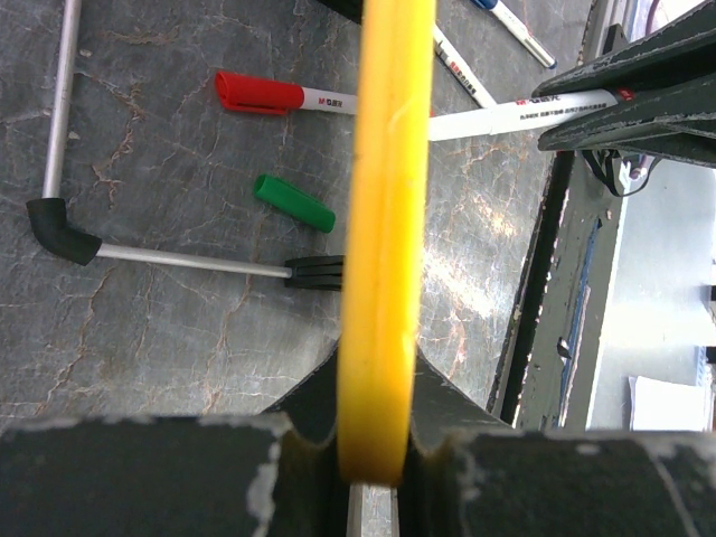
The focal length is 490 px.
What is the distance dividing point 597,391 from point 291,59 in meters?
0.407

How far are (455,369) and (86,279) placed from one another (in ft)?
0.721

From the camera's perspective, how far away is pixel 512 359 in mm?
373

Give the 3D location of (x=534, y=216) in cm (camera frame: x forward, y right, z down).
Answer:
(39.6, 14.7, -4.3)

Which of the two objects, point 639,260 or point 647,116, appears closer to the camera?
point 647,116

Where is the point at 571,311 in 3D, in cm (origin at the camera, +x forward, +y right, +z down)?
(42.6, 19.2, 3.9)

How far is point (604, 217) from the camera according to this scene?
49.0 centimetres

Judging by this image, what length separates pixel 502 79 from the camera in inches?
14.77

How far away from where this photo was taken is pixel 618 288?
1.662 feet

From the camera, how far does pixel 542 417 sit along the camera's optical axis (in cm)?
38.1

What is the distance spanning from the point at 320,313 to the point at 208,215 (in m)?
0.073

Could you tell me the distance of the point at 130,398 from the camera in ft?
0.601

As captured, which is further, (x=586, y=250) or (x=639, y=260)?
(x=639, y=260)

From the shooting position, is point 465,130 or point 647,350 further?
point 647,350

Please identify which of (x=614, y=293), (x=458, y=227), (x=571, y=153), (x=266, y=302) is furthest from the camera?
(x=614, y=293)

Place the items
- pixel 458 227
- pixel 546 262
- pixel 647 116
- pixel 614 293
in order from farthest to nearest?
pixel 614 293, pixel 546 262, pixel 458 227, pixel 647 116

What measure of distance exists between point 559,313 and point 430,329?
0.570 feet

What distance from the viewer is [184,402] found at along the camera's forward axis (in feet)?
0.645

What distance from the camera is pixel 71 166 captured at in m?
0.176

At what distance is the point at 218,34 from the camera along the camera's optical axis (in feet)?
0.710

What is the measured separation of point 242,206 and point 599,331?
1.266 ft

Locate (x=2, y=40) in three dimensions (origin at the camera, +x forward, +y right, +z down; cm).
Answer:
(16.5, -11.6, -7.5)

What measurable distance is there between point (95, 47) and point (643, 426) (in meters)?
0.603
